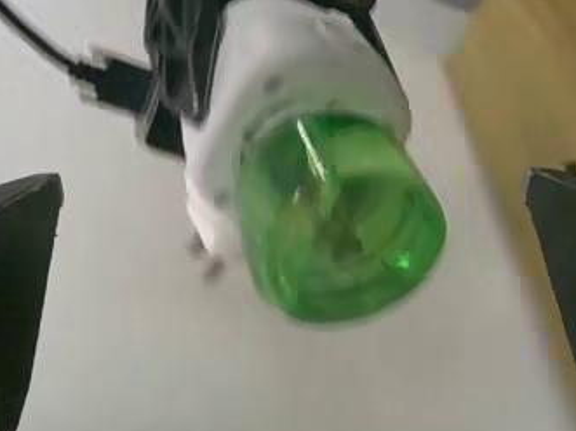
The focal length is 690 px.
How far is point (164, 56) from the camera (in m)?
0.206
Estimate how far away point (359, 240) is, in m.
0.145
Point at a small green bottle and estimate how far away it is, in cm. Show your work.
Position in the image: (375, 228)
Endpoints: (315, 114), (365, 315)
Size in pixels = √((365 − 315)² + (315 − 114)²) = 207 px
Physical size ≈ 4.6 cm
Distance from the camera = focal length × physical size / size in pixels = 690 × 4.6 / 207 = 15.3 cm
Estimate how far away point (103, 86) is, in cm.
24.4
